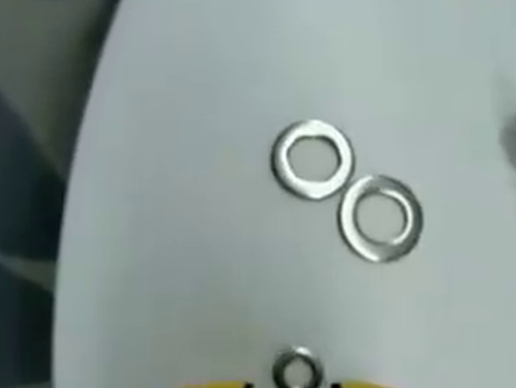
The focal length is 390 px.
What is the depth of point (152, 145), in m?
0.160
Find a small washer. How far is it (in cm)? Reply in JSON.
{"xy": [312, 129], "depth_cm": 16.1}
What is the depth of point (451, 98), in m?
0.169
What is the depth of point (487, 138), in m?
0.162
